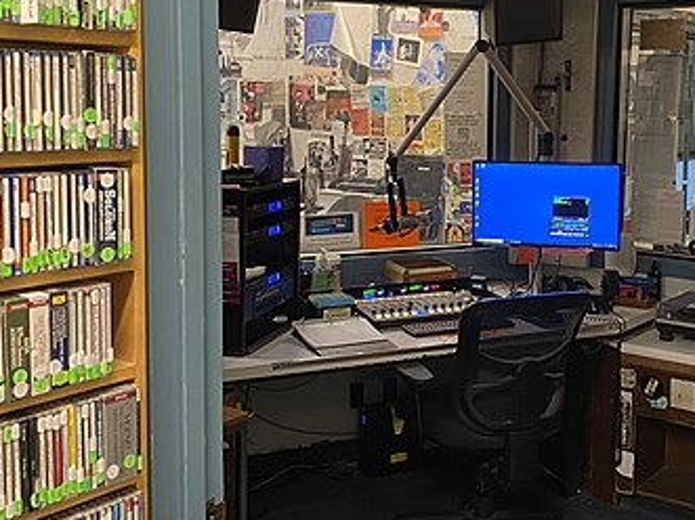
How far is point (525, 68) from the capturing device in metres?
4.52

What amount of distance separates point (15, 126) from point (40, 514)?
0.53 metres

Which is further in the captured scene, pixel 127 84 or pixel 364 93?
pixel 364 93

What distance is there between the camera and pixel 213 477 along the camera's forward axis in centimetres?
176

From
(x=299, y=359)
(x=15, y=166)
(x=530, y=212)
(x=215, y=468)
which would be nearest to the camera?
(x=15, y=166)

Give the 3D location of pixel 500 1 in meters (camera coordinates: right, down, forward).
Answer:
(0.65, -1.09, 4.25)

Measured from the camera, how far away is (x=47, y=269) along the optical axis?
1430mm

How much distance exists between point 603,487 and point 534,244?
98 cm

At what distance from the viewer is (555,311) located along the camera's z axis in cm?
333

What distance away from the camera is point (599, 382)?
388cm

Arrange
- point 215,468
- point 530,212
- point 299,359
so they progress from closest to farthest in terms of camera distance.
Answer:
1. point 215,468
2. point 299,359
3. point 530,212

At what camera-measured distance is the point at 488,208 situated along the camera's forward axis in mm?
4125

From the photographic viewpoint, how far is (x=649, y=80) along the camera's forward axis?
4292 mm

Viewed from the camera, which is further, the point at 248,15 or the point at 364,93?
the point at 364,93

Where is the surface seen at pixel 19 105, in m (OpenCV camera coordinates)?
(-0.42, -0.20, 1.36)

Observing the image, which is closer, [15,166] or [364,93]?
[15,166]

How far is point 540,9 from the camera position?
14.0 feet

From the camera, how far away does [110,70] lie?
1.45 m

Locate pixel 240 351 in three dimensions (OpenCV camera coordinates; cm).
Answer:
(-33, 29, 329)

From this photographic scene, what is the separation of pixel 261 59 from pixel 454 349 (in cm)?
138

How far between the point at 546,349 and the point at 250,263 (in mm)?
1013

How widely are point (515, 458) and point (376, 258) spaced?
1141 mm

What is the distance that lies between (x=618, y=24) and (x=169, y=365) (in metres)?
3.24
